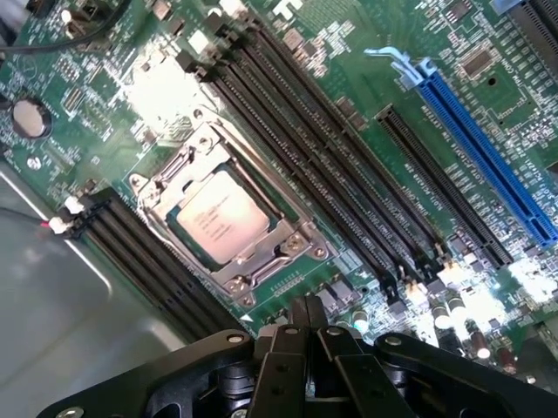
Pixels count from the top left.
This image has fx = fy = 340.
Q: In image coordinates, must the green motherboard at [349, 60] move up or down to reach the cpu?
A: down
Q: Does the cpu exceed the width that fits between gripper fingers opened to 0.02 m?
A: yep
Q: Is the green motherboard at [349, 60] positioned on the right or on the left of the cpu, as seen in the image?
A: right
